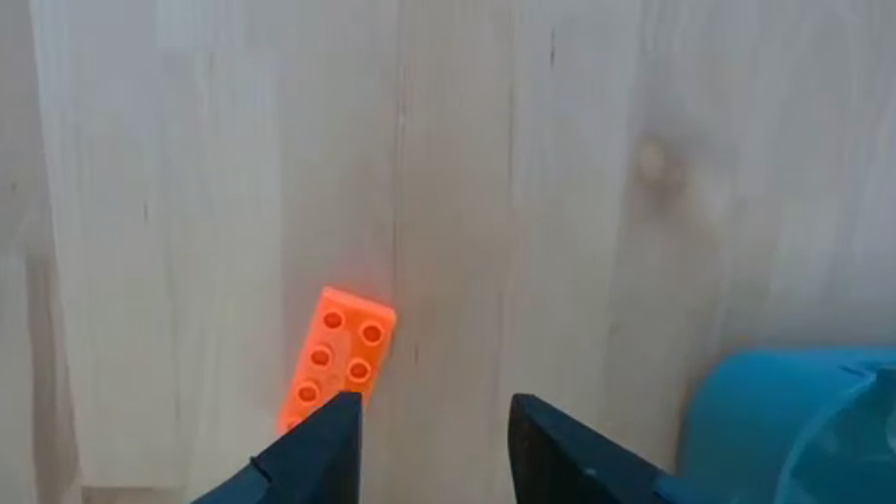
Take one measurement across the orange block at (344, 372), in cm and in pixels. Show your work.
Actual span: about 3.2 cm
Opposite edges: (298, 356), (374, 382)
Apparent span = sqrt((374 - 298)^2 + (382 - 356)^2) = 80 px
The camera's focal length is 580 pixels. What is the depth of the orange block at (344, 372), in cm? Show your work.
Depth = focal length * actual span / apparent span = 580 * 3.2 / 80 = 23.2 cm
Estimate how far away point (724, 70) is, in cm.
23.0
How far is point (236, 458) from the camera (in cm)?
26.2
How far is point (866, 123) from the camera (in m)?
0.236
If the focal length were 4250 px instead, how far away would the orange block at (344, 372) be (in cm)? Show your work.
Depth = focal length * actual span / apparent span = 4250 * 3.2 / 80 = 170.0 cm
